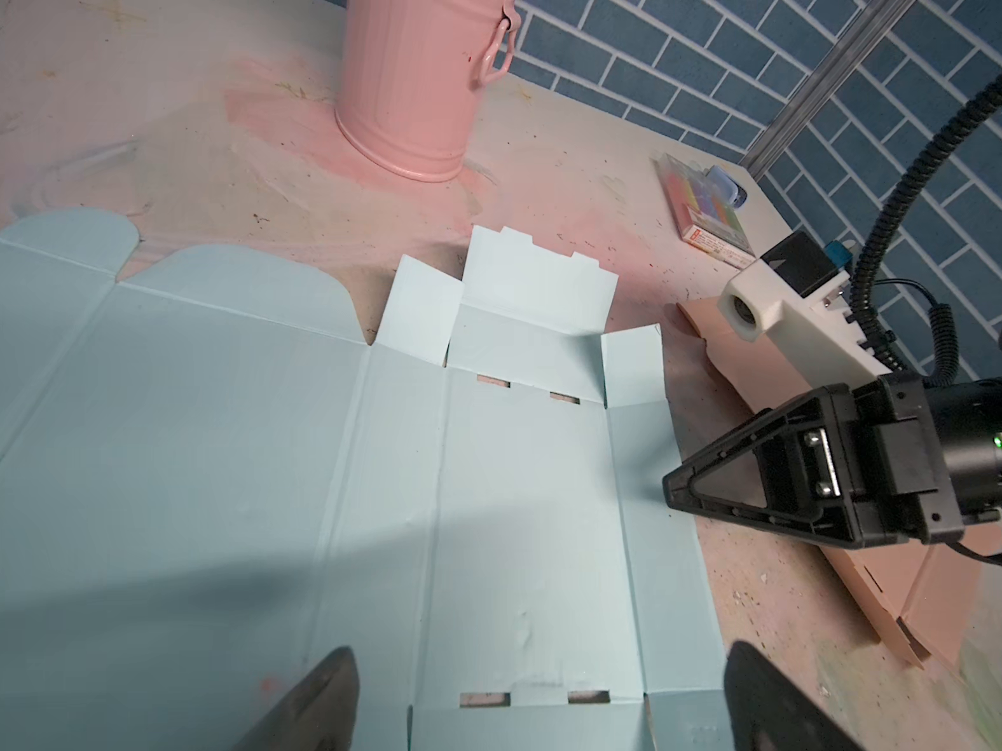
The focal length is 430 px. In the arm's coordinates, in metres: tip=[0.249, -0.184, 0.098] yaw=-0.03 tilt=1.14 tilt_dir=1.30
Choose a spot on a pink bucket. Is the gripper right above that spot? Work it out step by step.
Pink bucket: pixel (421, 49)
Where the gripper would land: (422, 699)
Error right in the picture ≈ -0.066 m
Error up in the picture ≈ 0.295 m
Picture right, in the arm's axes = (cos(yaw), sin(yaw)) = (cos(-0.03), sin(-0.03)) = (1.000, -0.030)
Picture up, in the arm's axes = (-sin(yaw), cos(yaw)) = (0.030, 1.000)
Move = error right × picture right + error up × picture up = -0.066 × (1.000, -0.030) + 0.295 × (0.030, 1.000) = (-0.057, 0.297) m
Goal = tip + move = (0.249, -0.184) + (-0.057, 0.297) = (0.192, 0.113) m
Length of the move = √((-0.057)² + 0.297²) = 0.302 m
Lined up (within 0.02 m)? 0.302 ≥ 0.02, so no
